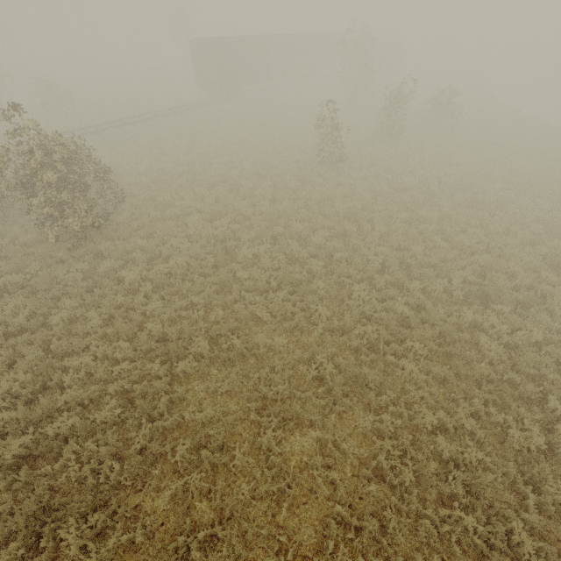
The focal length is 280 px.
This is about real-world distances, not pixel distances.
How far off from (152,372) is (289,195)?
1042 centimetres

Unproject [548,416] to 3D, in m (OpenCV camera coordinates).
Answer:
(6.23, 3.17, 6.53)

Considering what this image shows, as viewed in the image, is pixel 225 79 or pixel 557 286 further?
pixel 225 79

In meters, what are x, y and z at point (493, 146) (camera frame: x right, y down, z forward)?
(14.80, -9.31, 19.53)

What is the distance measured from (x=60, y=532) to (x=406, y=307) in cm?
913

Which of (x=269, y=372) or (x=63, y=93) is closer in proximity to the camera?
(x=269, y=372)

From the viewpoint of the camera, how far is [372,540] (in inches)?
198

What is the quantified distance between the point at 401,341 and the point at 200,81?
31456 mm

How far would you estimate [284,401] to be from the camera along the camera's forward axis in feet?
22.5

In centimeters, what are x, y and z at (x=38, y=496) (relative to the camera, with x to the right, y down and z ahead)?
(-465, 415, 538)

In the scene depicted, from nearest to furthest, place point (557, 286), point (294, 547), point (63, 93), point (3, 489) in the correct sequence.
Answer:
point (294, 547), point (3, 489), point (557, 286), point (63, 93)

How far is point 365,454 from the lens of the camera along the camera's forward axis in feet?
19.8

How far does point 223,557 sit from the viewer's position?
4863mm

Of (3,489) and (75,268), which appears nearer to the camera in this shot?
(3,489)

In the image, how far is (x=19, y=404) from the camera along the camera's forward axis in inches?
255

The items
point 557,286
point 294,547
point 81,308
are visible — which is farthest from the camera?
point 557,286

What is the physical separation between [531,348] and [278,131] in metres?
21.6

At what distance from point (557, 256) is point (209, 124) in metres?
25.0

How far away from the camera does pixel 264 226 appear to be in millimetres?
12305

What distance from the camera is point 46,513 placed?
514 centimetres

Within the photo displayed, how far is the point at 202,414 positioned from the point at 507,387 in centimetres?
748
